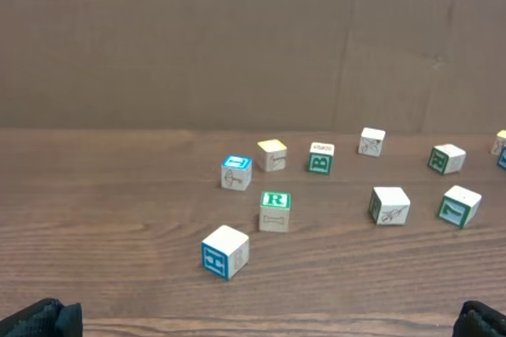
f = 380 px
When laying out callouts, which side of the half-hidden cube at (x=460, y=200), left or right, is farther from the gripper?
right

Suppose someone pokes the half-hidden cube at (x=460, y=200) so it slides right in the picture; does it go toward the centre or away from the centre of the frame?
away from the centre

